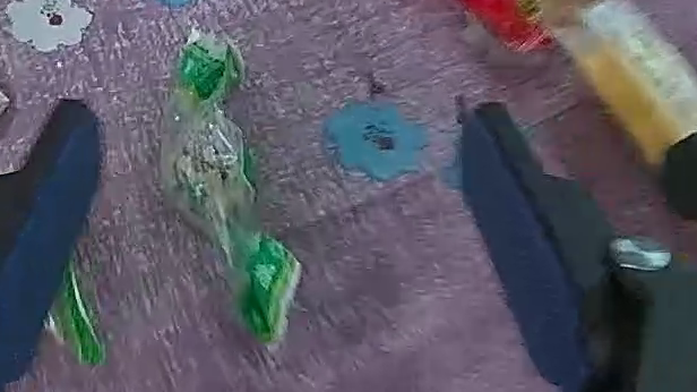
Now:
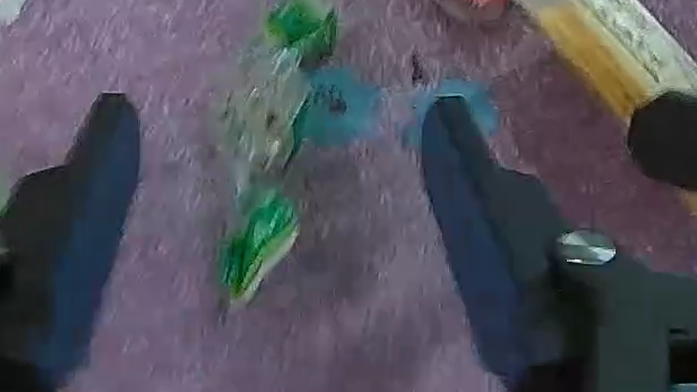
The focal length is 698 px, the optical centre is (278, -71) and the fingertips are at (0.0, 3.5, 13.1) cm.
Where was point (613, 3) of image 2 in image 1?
[650, 52]
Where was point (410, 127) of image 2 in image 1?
[454, 164]
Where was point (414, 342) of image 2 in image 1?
[447, 365]
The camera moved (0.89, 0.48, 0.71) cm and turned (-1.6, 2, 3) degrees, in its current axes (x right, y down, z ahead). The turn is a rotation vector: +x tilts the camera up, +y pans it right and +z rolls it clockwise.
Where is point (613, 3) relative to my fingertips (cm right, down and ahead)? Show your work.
In image 1: (650, 52)
Lens distortion: too large to triangulate
Estimated depth ≈ 14.3 cm
Right of the camera ≈ 7.5 cm
Down from the camera ≈ 1.7 cm
Offset = (right, down, depth) − fingertips = (7.5, 1.7, 14.3) − (0.0, 3.5, 13.1) = (7.5, -1.8, 1.2) cm
Is that point where the fingertips would close? no
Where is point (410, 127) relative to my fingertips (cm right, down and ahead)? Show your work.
In image 1: (454, 164)
Lens distortion: too large to triangulate
Estimated depth ≈ 15.2 cm
Right of the camera ≈ 3.0 cm
Down from the camera ≈ 4.5 cm
Offset = (right, down, depth) − fingertips = (3.0, 4.5, 15.2) − (0.0, 3.5, 13.1) = (3.0, 1.0, 2.1) cm
Is that point where the fingertips would close? no
